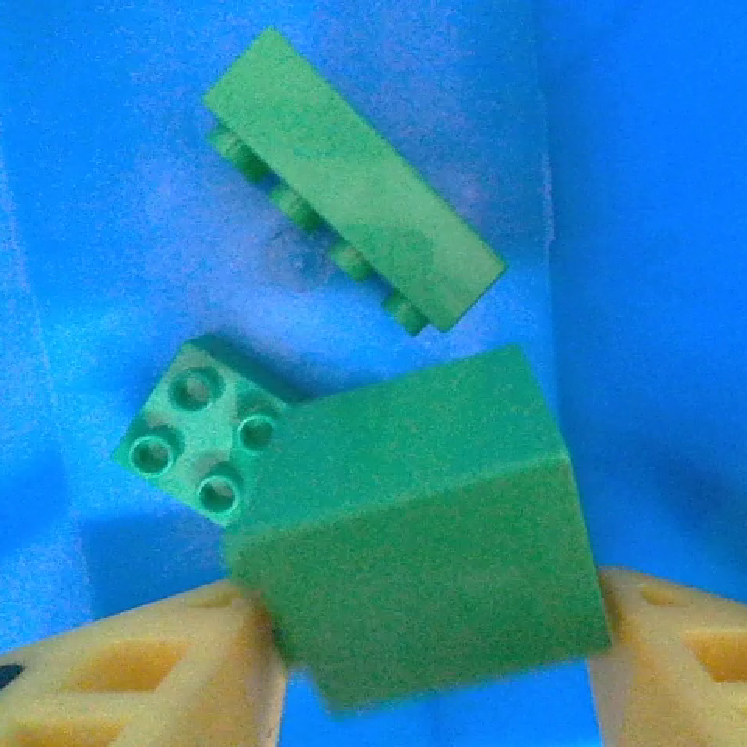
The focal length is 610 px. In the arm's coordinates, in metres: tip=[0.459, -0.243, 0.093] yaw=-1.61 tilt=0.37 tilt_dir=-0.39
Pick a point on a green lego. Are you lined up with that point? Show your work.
Green lego: pixel (419, 522)
Going straight down, the gripper lands at: (434, 604)
Error right in the picture ≈ -0.004 m
Error up in the picture ≈ 0.019 m
Picture right, in the arm's axes = (cos(yaw), sin(yaw)) = (cos(-1.61), sin(-1.61)) = (-0.039, -0.999)
Picture up, in the arm's axes = (-sin(yaw), cos(yaw)) = (0.999, -0.039)
Move = error right × picture right + error up × picture up = -0.004 × (-0.039, -0.999) + 0.019 × (0.999, -0.039) = (0.019, 0.003) m
New position = tip + move = (0.459, -0.243) + (0.019, 0.003) = (0.478, -0.240) m
Distance to move = √(0.019² + 0.003²) = 0.019 m
Lined up (within 0.02 m)? 0.019 < 0.02, so yes
